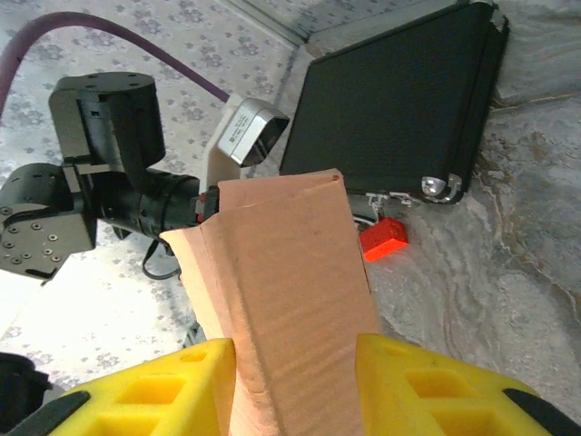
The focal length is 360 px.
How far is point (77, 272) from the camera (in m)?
0.706
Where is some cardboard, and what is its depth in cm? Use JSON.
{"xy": [275, 277], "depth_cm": 9.4}
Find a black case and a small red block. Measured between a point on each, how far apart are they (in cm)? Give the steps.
Black case: pixel (392, 109), depth ≈ 39.8 cm
Small red block: pixel (384, 238), depth ≈ 41.0 cm
Offset in the image plane ≈ 14.6 cm
Depth offset = 41.0 - 39.8 = 1.2 cm
Distance = √(offset in the image plane² + depth offset²) = √(14.6² + 1.2²) = 14.6 cm
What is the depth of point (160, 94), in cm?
69.5
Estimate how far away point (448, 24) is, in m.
0.364
